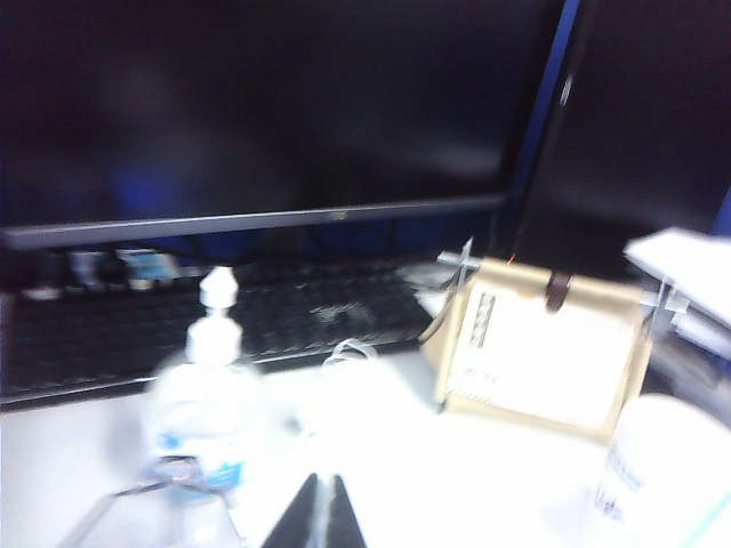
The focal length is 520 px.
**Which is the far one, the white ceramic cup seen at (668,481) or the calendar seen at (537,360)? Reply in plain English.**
Between the white ceramic cup seen at (668,481) and the calendar seen at (537,360), the more distant from the lens is the calendar.

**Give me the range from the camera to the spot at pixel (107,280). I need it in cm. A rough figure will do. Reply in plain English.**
The distance from the camera to the spot at pixel (107,280) is 56 centimeters.

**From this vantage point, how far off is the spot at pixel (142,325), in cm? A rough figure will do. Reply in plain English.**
The z-distance from the camera to the spot at pixel (142,325) is 50 centimeters.

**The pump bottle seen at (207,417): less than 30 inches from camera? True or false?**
True

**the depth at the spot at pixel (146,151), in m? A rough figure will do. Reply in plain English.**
Measured from the camera, the spot at pixel (146,151) is 0.44 meters away.

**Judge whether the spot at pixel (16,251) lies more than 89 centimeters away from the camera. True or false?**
False

